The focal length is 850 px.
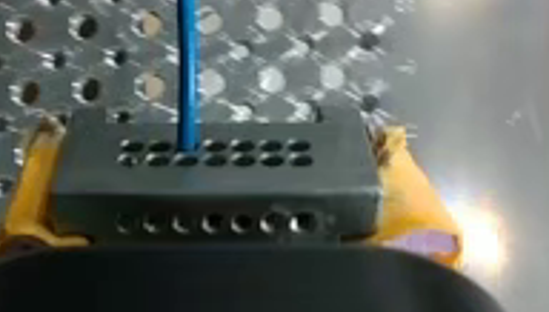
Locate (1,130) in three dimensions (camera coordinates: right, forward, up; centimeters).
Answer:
(-8.9, 27.3, 0.9)

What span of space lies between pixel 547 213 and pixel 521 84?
43mm

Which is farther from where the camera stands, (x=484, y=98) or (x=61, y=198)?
(x=484, y=98)

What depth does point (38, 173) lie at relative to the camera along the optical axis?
0.121 meters

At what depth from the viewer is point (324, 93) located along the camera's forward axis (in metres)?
0.283

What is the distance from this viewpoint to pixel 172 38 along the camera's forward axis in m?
0.278

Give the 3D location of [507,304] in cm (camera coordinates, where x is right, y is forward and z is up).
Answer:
(7.7, 29.0, -4.9)

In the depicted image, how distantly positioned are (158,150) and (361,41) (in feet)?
0.564

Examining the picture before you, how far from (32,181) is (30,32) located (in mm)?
169

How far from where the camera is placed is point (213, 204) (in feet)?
0.368

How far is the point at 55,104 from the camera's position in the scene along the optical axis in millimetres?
274

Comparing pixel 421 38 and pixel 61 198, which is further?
pixel 421 38

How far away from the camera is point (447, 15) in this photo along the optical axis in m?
0.287

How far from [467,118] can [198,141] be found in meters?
0.181

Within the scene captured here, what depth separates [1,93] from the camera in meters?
0.272

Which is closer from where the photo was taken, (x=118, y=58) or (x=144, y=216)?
(x=144, y=216)

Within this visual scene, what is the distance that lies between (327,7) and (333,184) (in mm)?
177

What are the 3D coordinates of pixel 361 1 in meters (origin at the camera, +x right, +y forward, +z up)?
(0.028, 0.284, 0.049)

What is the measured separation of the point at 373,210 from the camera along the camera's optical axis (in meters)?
0.115

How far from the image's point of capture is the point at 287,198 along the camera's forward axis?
11.3cm
